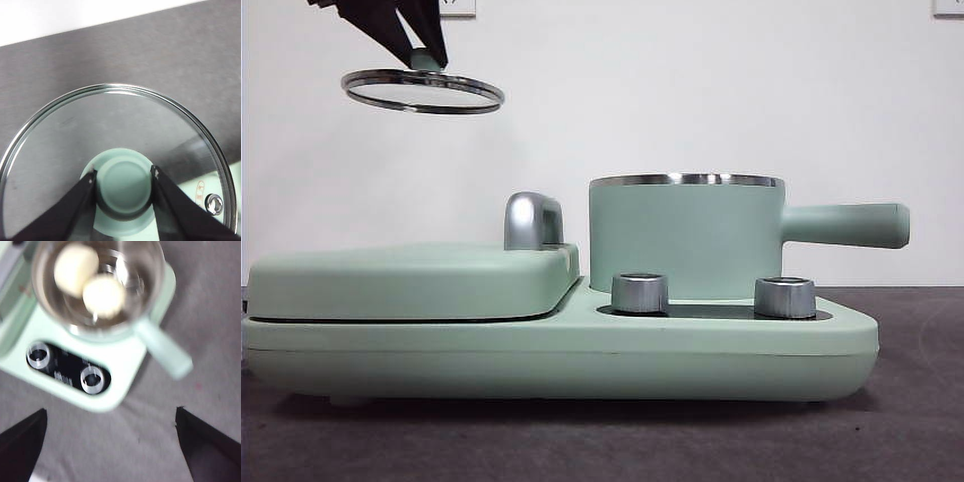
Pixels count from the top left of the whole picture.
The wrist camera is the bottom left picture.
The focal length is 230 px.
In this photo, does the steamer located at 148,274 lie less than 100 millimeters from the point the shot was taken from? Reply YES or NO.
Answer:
NO
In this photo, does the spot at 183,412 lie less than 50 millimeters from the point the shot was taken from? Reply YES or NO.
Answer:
NO
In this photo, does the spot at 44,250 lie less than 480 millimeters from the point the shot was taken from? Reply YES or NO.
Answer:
YES
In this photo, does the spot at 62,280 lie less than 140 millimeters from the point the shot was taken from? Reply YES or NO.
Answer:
NO
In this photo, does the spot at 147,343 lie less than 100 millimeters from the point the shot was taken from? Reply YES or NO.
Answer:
NO
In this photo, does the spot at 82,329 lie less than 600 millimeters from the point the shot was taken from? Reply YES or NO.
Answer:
YES
